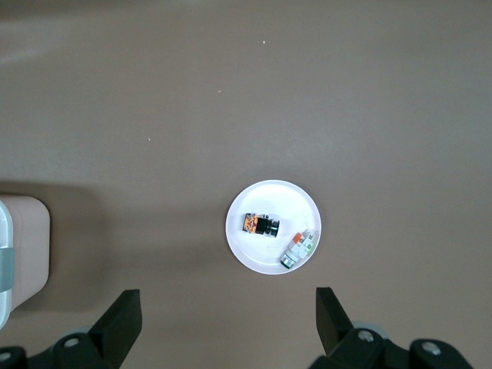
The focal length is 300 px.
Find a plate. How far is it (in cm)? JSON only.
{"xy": [284, 201], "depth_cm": 58.4}
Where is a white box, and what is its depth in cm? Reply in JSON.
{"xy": [24, 217], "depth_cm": 50.6}
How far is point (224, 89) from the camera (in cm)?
58.1
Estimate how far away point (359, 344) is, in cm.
10.0
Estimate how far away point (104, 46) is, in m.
0.578
